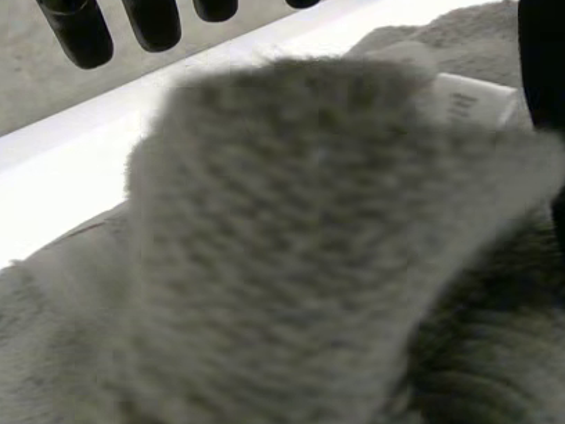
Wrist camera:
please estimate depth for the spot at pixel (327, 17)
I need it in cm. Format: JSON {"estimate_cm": 69.9}
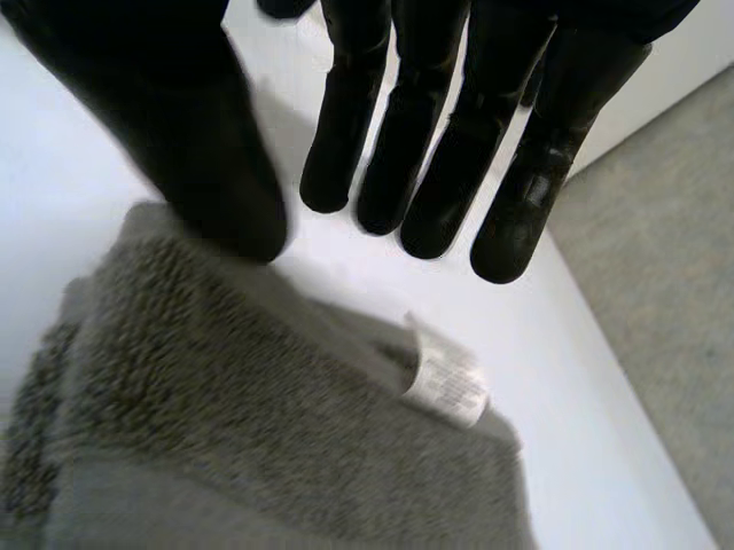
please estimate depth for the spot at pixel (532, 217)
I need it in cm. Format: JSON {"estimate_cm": 11.3}
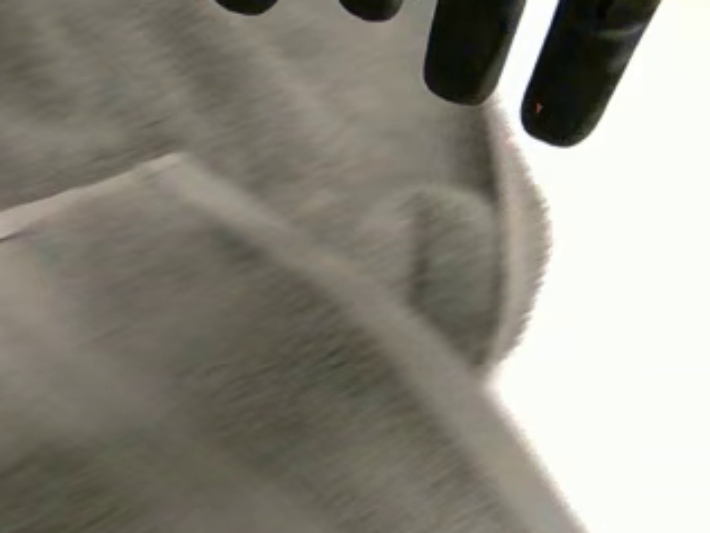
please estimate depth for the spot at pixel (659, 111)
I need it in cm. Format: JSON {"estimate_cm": 52.4}
